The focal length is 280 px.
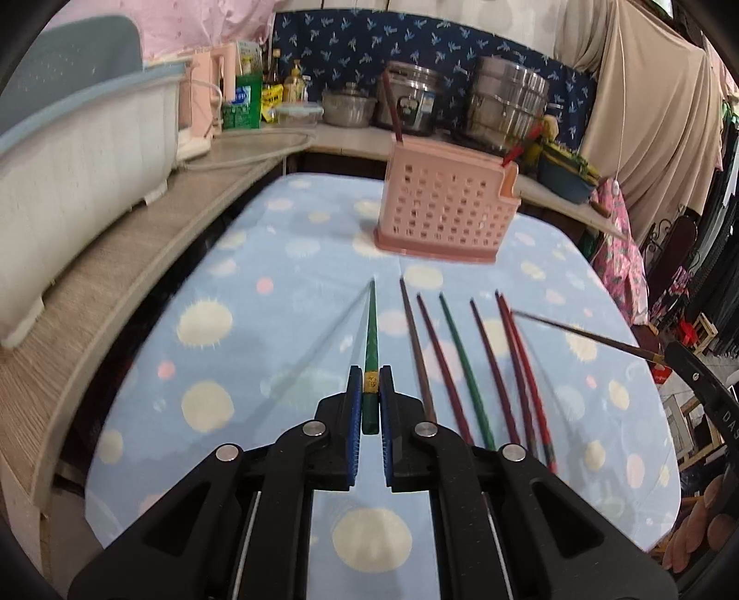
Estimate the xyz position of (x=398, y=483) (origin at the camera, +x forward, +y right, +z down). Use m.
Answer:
(0.062, 0.007, 0.048)

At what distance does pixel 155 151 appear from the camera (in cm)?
23.8

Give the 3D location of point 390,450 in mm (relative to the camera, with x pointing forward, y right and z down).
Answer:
(71, 6, 42)

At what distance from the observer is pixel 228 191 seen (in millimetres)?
326

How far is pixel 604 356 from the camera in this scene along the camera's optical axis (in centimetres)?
28.9

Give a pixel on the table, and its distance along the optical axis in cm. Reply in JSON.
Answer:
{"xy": [286, 323], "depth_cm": 26.8}

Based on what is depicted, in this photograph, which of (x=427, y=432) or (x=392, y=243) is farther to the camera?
(x=392, y=243)

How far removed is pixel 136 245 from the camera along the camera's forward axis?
224 millimetres

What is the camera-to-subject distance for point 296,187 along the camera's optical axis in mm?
494

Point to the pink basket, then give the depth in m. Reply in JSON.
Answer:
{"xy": [444, 215], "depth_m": 0.339}

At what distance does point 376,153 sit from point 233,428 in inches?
25.05

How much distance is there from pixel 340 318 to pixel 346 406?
196 mm

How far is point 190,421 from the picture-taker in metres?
0.180

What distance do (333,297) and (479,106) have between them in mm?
824

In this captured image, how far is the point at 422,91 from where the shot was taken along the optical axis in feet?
2.416

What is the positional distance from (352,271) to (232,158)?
33.0cm

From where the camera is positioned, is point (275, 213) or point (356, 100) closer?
point (275, 213)

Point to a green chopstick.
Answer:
[371,344]

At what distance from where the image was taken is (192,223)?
10.39 inches

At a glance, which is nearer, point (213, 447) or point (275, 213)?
point (213, 447)
